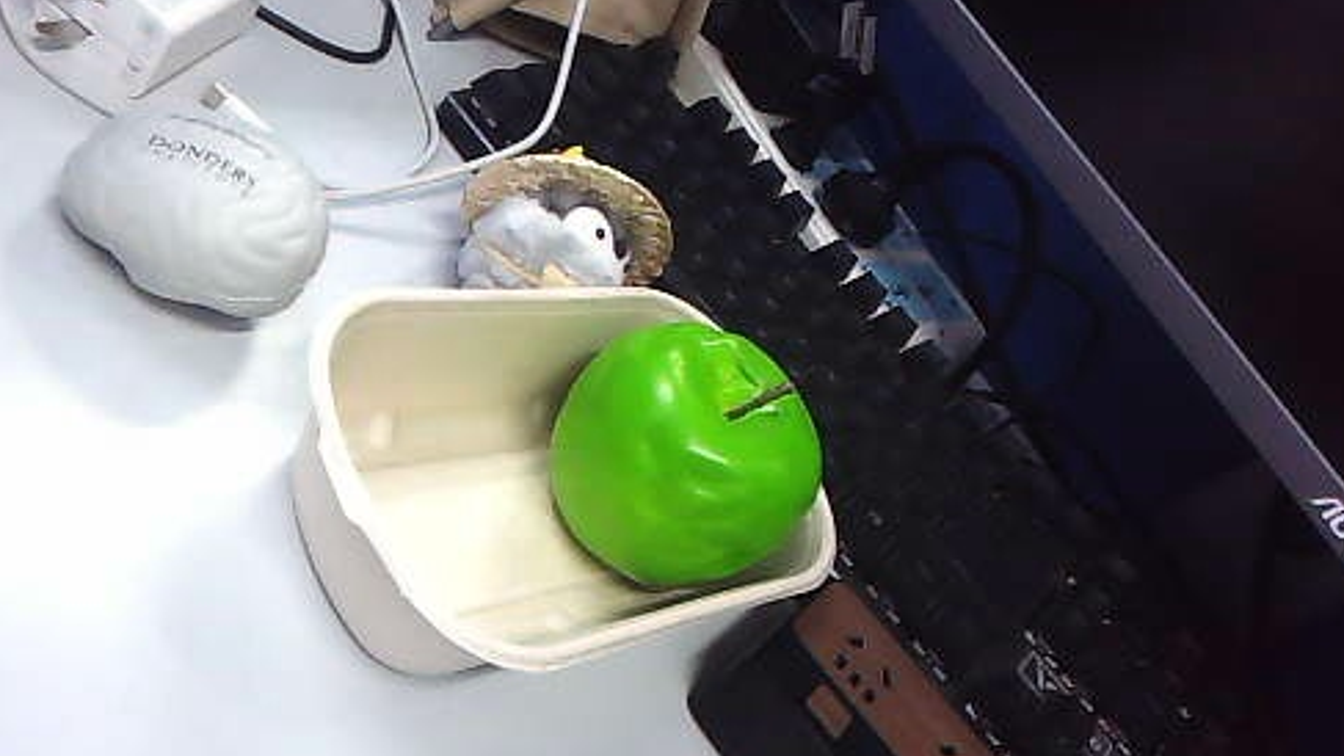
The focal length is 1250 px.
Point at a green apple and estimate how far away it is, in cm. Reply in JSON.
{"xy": [683, 456], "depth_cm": 36.2}
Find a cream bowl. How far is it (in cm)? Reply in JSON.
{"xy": [420, 503], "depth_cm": 37.6}
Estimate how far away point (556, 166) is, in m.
0.419
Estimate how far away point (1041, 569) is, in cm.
47.4
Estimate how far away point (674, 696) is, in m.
0.392
